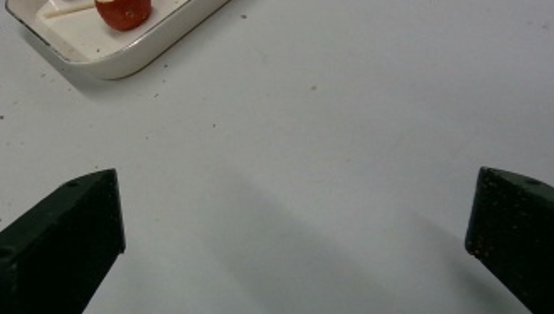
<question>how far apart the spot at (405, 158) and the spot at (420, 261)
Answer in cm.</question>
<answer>Best guess: 3.7 centimeters.</answer>
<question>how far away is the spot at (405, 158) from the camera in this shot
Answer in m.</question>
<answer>The camera is 0.132 meters from the spot at (405, 158).</answer>
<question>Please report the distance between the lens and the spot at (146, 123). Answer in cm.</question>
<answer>It's 16.9 centimeters away.</answer>
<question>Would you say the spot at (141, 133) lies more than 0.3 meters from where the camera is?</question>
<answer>no</answer>
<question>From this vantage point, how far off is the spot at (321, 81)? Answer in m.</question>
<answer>That's 0.161 meters.</answer>
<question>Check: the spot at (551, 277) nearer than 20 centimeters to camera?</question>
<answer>yes</answer>
